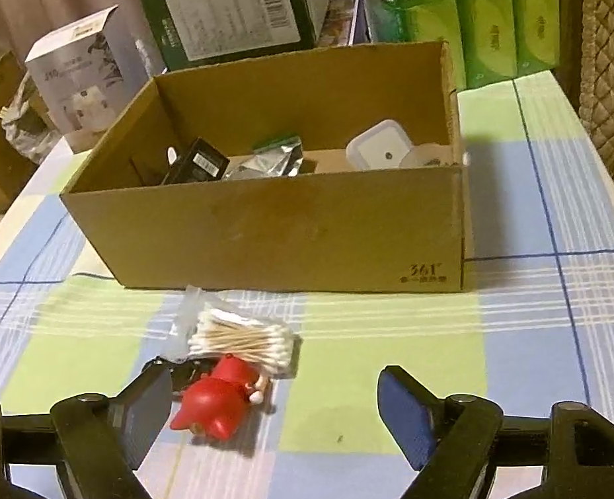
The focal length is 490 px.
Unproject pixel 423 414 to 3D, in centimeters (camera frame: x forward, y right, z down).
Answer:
(9.9, 2.5, 3.5)

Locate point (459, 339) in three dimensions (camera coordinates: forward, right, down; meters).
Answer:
(0.365, 0.118, 0.069)

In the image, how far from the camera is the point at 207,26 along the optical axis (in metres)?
0.560

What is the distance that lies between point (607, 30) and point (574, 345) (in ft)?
1.742

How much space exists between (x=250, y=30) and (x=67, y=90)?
0.299m

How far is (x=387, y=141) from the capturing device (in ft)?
1.567

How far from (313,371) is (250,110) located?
0.313 metres

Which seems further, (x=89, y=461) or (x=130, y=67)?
(x=130, y=67)

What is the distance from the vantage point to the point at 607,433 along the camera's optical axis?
0.074m

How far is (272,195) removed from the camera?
35.0 centimetres

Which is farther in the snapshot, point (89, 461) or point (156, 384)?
point (156, 384)

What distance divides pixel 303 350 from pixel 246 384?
0.062 metres

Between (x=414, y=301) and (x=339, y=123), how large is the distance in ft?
0.773

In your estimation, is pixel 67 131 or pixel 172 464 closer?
pixel 172 464

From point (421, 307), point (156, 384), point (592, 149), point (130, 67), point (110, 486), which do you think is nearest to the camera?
point (110, 486)

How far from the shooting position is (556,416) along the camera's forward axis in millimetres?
81

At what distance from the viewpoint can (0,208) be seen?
1234 millimetres

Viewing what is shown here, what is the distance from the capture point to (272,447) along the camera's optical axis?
33.3cm

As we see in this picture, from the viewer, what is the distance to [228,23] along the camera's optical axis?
21.80 inches

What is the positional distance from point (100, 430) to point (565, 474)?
7.8 centimetres

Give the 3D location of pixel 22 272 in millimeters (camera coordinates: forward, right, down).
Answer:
(544, -354, 28)

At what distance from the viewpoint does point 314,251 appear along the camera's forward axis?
1.267ft

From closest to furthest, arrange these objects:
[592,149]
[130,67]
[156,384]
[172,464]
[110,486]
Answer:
1. [110,486]
2. [156,384]
3. [172,464]
4. [592,149]
5. [130,67]
